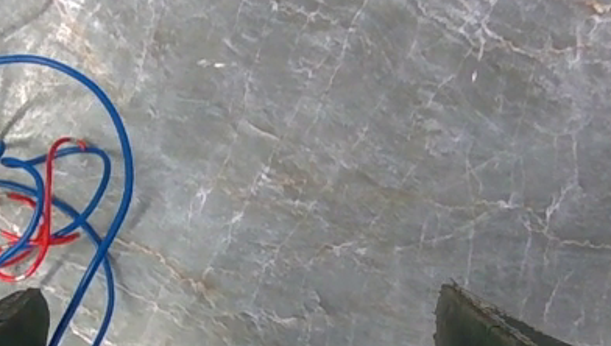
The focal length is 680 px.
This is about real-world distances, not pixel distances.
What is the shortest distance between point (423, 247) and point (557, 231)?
3.9cm

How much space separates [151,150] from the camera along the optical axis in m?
0.198

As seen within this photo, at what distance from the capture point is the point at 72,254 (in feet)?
0.651

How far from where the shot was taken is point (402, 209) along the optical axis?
0.660 feet

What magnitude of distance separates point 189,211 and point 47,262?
4.7cm

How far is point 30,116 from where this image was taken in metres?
0.196

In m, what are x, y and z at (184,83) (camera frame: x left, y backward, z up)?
(0.036, -0.197, 0.026)

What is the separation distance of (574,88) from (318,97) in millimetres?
72

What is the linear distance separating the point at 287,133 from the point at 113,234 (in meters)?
0.061

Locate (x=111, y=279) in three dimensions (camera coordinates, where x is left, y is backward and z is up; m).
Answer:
(0.059, -0.199, -0.033)

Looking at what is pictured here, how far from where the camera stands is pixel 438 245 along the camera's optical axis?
20.2cm

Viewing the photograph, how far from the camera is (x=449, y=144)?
0.201m

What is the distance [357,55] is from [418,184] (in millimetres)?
41

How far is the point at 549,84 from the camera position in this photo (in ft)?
0.658

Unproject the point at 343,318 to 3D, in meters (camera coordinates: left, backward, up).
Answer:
(-0.011, -0.202, -0.044)

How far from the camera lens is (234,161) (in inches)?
7.82

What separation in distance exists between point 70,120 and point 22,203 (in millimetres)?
29

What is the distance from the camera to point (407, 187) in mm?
201
